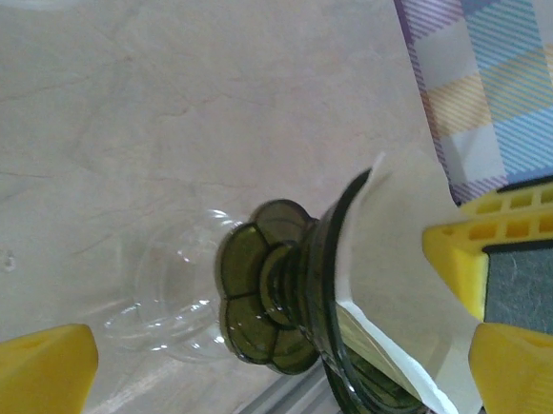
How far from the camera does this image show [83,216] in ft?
0.782

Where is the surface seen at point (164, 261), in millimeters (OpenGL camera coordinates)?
(-81, -39, -271)

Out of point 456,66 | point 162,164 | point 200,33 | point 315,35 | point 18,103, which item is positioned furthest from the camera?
point 456,66

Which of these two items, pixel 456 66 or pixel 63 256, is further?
pixel 456 66

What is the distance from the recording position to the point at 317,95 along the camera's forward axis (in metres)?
0.421

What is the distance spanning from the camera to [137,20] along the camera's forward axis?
284 mm

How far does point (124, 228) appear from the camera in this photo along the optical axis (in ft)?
0.837

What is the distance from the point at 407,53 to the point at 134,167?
1.672ft

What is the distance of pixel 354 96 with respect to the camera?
47.3cm

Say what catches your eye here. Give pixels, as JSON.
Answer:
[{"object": "dark green glass dripper", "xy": [266, 306]}]

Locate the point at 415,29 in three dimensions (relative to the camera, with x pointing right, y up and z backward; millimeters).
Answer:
(244, 313, -647)

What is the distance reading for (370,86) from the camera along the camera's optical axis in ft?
1.657

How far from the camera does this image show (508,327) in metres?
0.085

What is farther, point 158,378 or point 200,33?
point 200,33

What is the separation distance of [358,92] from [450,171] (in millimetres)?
294

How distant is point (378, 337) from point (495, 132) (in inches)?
23.60

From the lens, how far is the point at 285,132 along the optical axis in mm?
377

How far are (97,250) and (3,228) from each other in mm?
52
